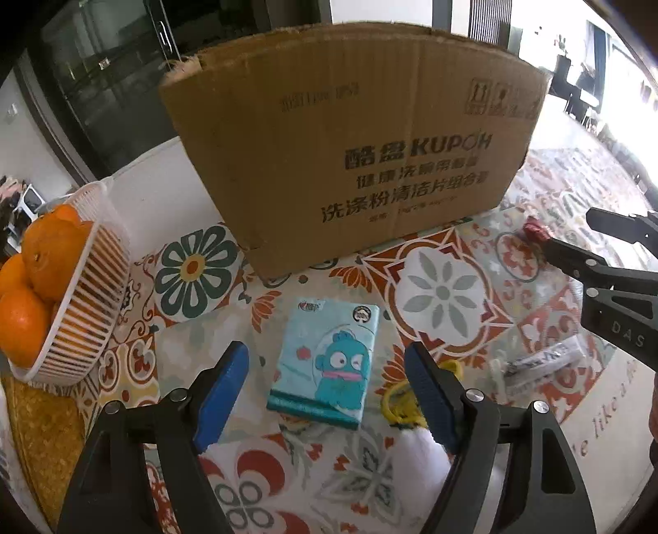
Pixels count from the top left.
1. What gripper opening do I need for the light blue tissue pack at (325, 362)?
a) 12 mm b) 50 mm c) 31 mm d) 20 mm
b
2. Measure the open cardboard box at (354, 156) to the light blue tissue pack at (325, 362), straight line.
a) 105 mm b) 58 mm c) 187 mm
a
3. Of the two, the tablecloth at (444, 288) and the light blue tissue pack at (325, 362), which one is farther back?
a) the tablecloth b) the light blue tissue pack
a
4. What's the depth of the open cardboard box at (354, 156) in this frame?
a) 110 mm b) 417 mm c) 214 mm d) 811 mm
a
